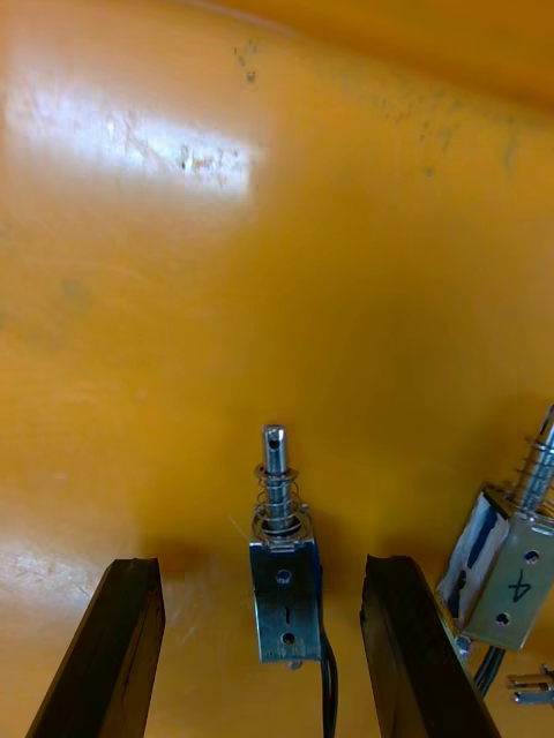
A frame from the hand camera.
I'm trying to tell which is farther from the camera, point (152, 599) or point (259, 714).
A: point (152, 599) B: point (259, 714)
B
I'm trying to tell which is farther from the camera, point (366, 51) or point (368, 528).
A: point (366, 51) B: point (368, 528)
B
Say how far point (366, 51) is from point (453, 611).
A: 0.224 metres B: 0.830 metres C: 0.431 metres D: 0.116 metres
D
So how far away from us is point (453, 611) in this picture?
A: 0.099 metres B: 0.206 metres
A
